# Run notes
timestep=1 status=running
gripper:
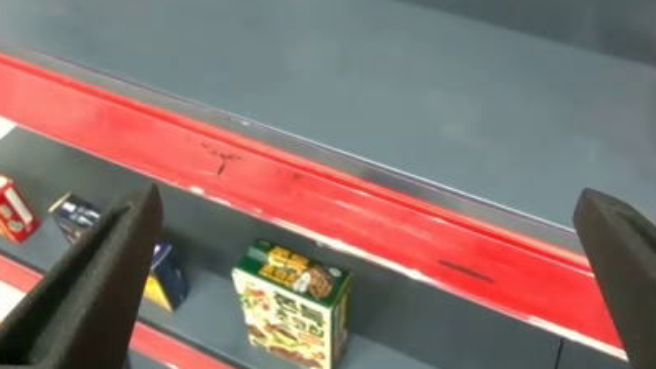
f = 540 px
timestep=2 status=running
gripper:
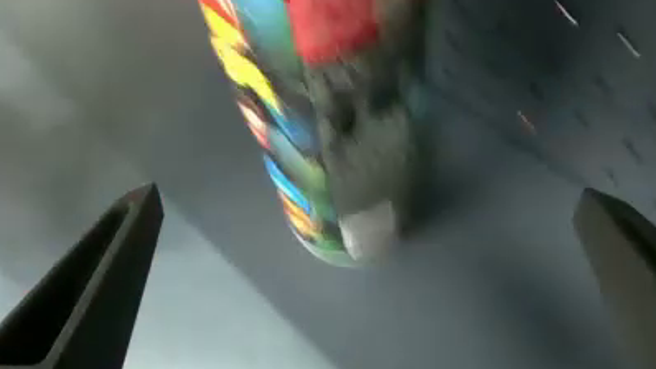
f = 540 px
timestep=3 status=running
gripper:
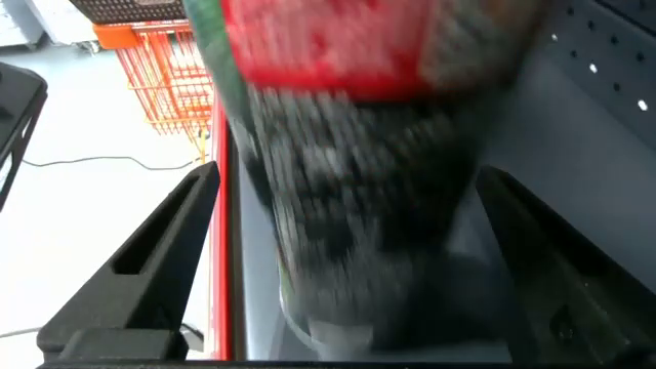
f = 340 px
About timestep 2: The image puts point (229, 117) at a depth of 32.1 cm.
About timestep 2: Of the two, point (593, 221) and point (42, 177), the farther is point (42, 177).
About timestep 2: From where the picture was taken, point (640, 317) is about 9.5 cm away.
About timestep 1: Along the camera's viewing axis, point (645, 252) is 9.9 cm out.
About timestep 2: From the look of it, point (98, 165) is 31.4 cm from the camera.
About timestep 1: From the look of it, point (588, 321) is 23.4 cm from the camera.
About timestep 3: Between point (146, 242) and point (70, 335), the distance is 2.6 cm.
